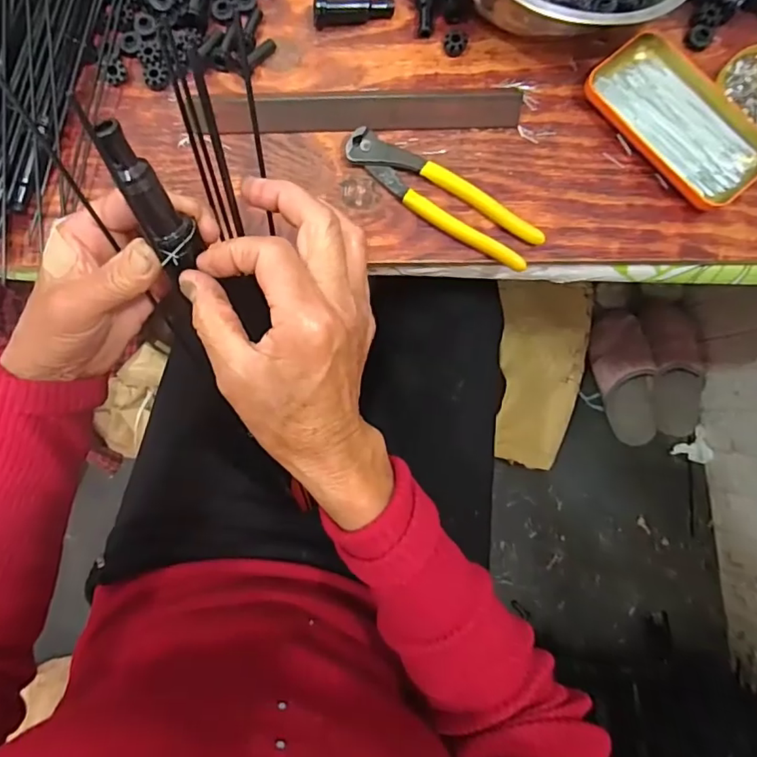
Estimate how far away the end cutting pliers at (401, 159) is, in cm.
41.0
